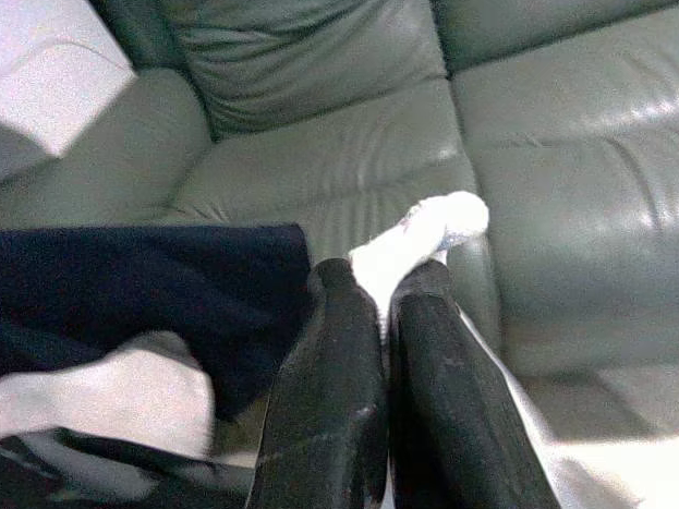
Using depth, how far is the spot at pixel (644, 81) from the spot at pixel (465, 203)? Round it.
Answer: 65 centimetres
Which is more close to camera, the spot at pixel (342, 176) or the spot at pixel (220, 169)?
Answer: the spot at pixel (342, 176)
camera to the spot at pixel (12, 84) longer than camera to the spot at pixel (596, 317)? Return a boolean.
Answer: true
What depth does the camera see the spot at pixel (465, 203) at? Round it.
Answer: 9 centimetres
Which is farther from the spot the photo was taken from, the spot at pixel (221, 201) or the spot at pixel (644, 81)?
Answer: the spot at pixel (221, 201)
Say how far the spot at pixel (221, 201) is from the spot at pixel (342, 176). Round it.
Answer: 22 centimetres
Any idea how far the spot at pixel (220, 169) is from the spot at pixel (12, 84)? Round it.
Answer: 33 centimetres
